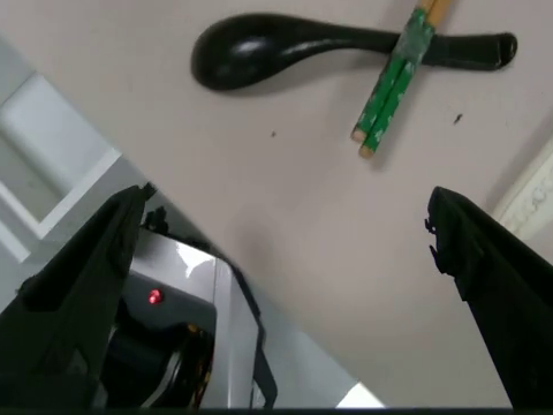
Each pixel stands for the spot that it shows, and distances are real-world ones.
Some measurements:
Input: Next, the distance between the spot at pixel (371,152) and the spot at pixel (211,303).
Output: 64.0 cm
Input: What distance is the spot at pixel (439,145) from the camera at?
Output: 19.5 cm
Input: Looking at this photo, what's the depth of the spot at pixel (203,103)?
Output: 20.3 cm
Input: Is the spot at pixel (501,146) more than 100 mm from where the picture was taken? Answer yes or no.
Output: Yes
